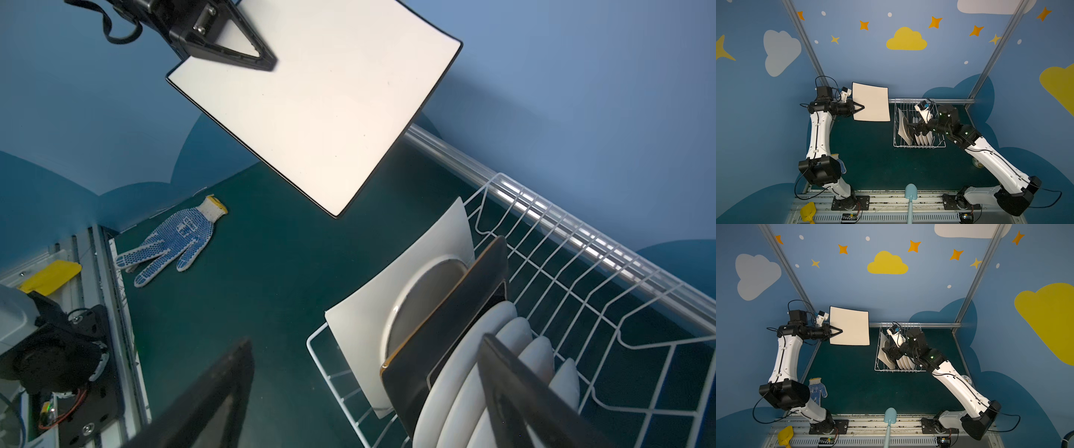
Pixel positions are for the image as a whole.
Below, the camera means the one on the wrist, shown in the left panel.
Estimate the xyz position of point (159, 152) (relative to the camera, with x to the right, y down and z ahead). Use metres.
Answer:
(-0.476, -0.115, 0.592)

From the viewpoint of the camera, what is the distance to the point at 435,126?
0.64 m

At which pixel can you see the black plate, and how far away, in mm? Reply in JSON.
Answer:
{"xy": [445, 341], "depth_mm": 242}

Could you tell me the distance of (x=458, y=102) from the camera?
0.56 metres

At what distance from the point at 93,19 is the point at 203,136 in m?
0.26

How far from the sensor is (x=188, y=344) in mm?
426

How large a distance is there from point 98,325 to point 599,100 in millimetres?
887

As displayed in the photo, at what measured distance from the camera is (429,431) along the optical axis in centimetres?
23.6

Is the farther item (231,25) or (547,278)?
(547,278)

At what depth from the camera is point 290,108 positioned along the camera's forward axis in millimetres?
262

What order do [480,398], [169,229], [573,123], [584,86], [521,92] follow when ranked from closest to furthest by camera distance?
[480,398], [584,86], [573,123], [521,92], [169,229]

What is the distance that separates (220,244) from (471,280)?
1.662 ft

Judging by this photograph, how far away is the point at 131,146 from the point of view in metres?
0.55

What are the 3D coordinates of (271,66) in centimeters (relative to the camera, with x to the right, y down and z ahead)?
(-9.1, -13.3, 25.7)

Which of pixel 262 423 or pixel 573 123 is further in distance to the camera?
pixel 573 123

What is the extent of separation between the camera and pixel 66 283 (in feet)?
1.63

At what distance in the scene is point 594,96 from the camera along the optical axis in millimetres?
381

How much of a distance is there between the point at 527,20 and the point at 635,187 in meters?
0.30
